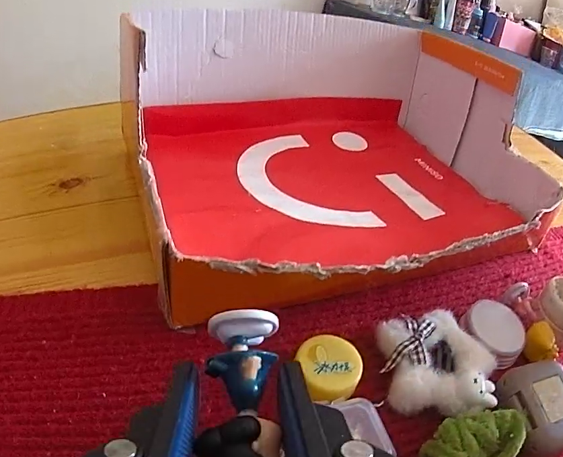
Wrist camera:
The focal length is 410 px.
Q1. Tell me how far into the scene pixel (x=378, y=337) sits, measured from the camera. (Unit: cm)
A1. About 18.4 cm.

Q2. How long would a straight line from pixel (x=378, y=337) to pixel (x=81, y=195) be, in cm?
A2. About 21.2 cm.

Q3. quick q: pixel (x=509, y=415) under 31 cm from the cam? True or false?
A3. true

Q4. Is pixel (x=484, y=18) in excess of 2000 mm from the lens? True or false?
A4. false

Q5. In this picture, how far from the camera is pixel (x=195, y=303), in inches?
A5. Roughly 6.7 in from the viewpoint.

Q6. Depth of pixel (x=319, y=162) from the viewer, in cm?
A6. Looks like 32.6 cm.

